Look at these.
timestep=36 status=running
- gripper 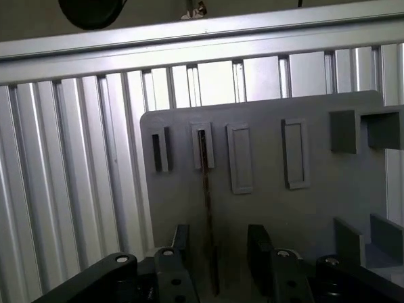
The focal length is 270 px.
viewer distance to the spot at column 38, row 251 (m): 0.24
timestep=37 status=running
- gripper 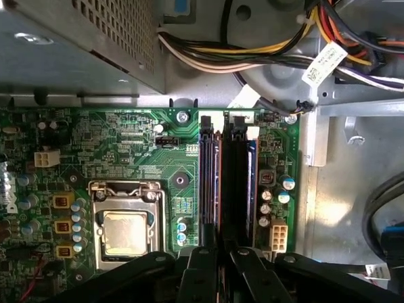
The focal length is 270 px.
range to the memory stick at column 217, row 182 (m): 0.15
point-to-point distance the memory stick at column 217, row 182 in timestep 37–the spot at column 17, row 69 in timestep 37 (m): 0.11
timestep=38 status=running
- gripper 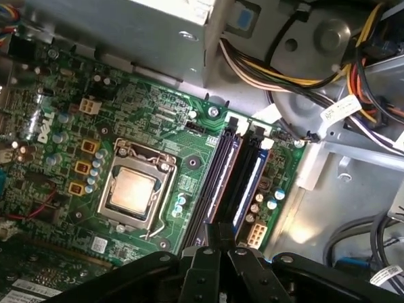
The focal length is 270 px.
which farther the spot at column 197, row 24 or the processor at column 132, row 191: processor at column 132, row 191
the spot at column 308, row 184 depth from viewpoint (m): 0.22
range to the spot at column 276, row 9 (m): 0.21
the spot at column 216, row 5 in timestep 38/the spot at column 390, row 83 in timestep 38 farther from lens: spot at column 390, row 83 in timestep 38
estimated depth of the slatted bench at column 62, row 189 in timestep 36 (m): 0.24
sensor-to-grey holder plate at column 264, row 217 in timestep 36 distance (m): 0.23
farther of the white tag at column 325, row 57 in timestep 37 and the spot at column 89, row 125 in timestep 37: spot at column 89, row 125 in timestep 37
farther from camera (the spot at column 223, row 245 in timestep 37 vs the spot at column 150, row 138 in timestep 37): spot at column 150, row 138 in timestep 37
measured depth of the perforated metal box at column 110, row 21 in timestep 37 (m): 0.08
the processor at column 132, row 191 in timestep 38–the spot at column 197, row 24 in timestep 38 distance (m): 0.17
